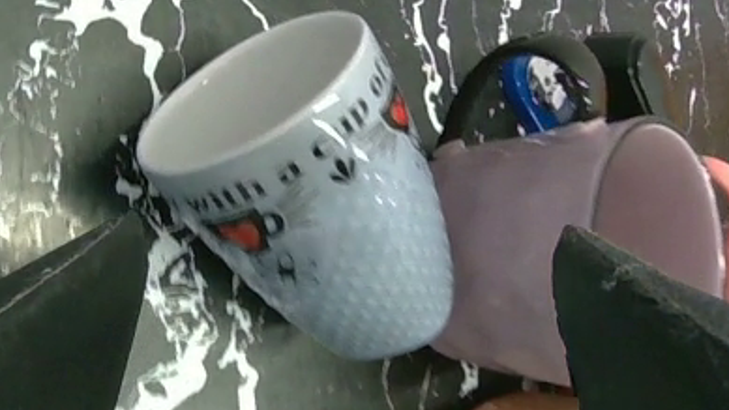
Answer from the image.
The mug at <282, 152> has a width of 58mm.
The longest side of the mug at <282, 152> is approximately 98mm.
